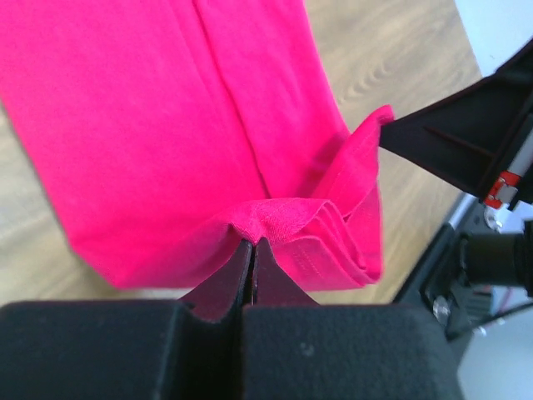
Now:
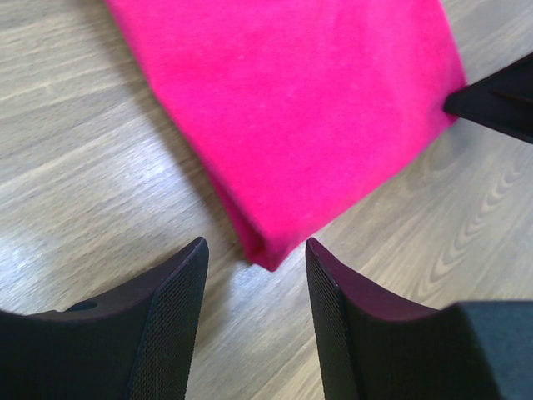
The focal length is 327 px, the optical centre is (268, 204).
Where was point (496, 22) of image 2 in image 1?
out of view
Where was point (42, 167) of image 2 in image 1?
out of view
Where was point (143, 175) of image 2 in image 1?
out of view
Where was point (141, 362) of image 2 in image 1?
on the gripper
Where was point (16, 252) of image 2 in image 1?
out of view
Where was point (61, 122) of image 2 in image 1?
out of view
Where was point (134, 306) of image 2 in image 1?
on the gripper
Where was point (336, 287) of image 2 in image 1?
on the gripper
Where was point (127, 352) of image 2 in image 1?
on the gripper
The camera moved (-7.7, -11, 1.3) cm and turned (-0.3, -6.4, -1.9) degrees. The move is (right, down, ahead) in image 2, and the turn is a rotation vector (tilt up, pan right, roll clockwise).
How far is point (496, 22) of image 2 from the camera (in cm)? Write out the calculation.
Same point in image 1: out of view, so can't triangulate
Estimated depth: about 33.4 cm
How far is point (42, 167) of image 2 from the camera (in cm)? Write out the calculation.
Same point in image 1: out of view, so can't triangulate
Estimated depth: about 13.5 cm
